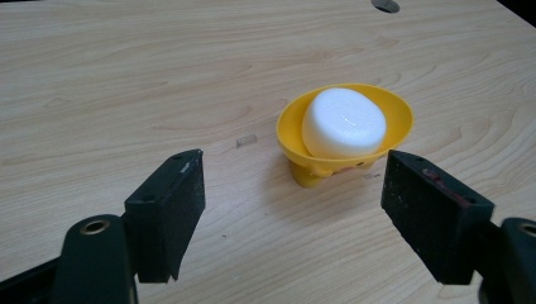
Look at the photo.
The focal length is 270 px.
- What's the camera depth reading for the white soap? Roughly is fine. Answer in a sentence.
- I'd estimate 8in.
- Would the white soap go between two walls 6in apart? (yes/no)
- yes
